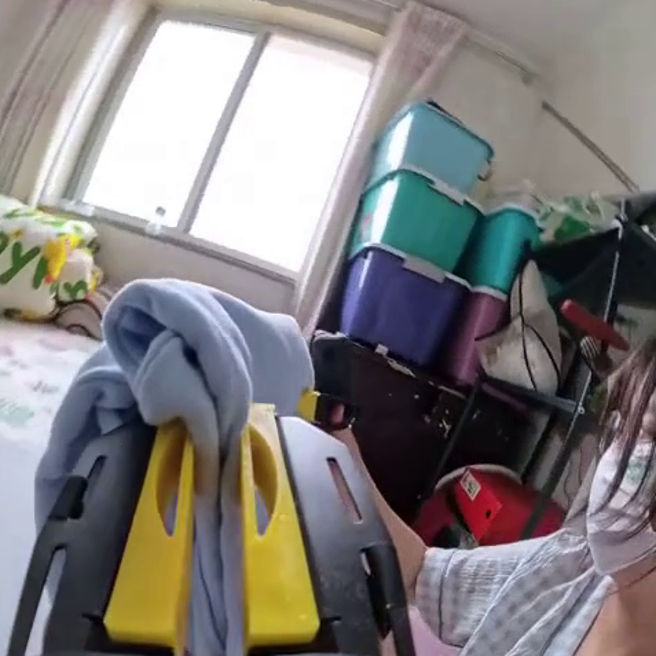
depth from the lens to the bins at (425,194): 146 cm.
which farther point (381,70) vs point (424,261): Point (381,70).
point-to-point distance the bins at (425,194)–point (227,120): 138 cm.
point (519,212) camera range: 144 cm.
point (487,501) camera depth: 106 cm.
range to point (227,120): 214 cm.
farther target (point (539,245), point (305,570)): Point (539,245).
